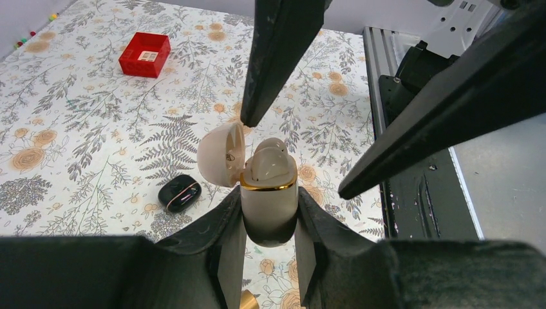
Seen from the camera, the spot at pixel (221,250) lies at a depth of 7.5 cm.
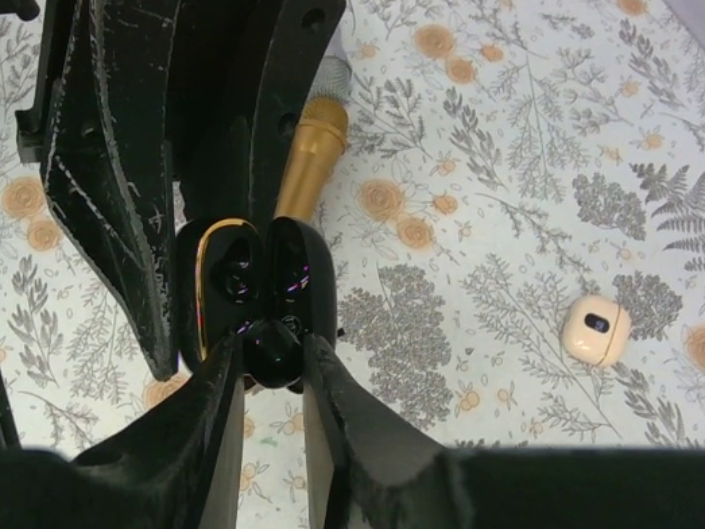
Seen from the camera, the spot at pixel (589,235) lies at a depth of 52.4 cm.
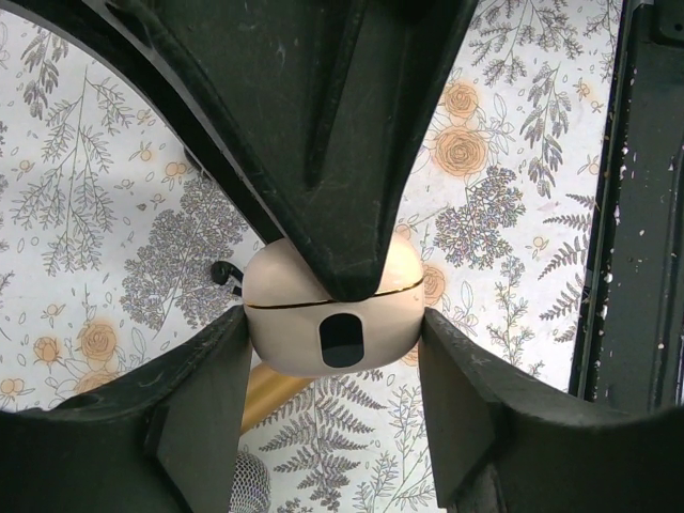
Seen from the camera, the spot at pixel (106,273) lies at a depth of 34.7 cm.
